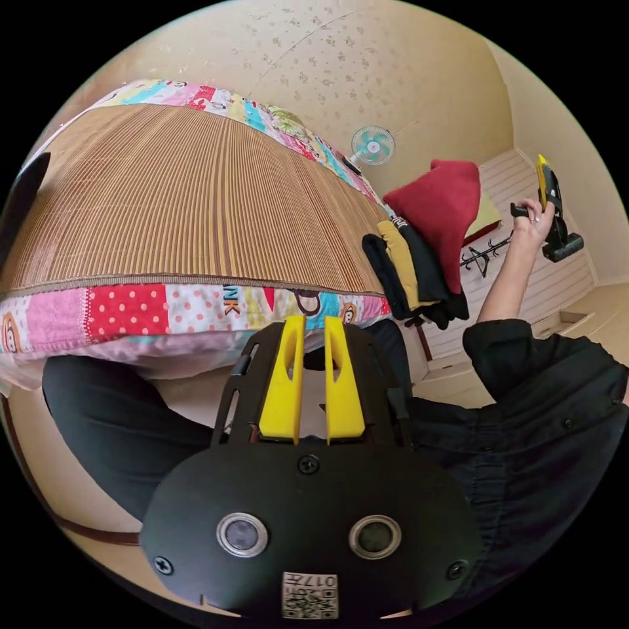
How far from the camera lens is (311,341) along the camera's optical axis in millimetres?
522

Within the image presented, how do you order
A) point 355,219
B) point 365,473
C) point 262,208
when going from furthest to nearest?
1. point 355,219
2. point 262,208
3. point 365,473

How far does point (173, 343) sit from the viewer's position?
22.1 cm

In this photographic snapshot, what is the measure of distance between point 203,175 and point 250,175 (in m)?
0.16

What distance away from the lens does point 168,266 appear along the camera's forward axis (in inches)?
8.21

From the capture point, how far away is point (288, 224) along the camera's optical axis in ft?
1.45

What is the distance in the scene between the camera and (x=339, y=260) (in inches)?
21.61

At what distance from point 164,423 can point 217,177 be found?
0.51 meters

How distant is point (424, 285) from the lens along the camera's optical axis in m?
0.58

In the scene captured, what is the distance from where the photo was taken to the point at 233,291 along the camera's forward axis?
10.81 inches

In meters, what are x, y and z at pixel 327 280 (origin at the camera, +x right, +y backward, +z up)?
(0.023, -0.459, 0.102)

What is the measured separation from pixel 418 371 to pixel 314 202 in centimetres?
287.0

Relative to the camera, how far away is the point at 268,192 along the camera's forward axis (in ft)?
1.44

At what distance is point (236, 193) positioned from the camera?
35.3 centimetres

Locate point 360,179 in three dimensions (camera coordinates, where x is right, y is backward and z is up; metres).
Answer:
(0.380, -1.369, 1.277)

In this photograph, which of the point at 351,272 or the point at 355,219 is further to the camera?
the point at 355,219

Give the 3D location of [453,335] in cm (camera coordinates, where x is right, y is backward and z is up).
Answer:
(216.1, -248.7, -22.6)

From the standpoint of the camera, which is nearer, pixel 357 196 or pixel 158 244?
pixel 158 244

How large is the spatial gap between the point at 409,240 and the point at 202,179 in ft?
2.16

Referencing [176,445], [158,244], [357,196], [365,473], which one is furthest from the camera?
[357,196]

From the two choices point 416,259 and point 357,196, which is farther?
point 357,196

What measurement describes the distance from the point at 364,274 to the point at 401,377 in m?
0.36
